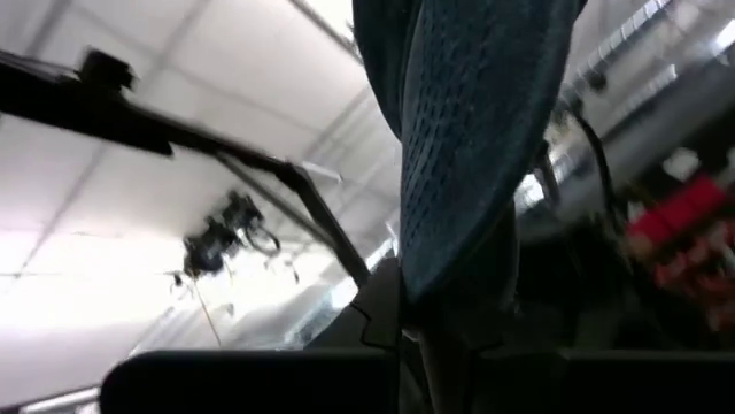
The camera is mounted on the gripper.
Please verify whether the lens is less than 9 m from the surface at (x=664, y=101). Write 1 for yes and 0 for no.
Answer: 1
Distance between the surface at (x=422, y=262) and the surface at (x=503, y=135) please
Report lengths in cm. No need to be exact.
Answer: 4 cm.
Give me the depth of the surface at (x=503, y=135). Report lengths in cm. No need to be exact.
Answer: 8 cm.
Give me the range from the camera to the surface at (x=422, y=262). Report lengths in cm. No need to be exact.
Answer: 9 cm.
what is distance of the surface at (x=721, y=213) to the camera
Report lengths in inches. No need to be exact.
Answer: 69 in.
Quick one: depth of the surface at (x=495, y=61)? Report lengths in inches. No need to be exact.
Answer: 3 in.
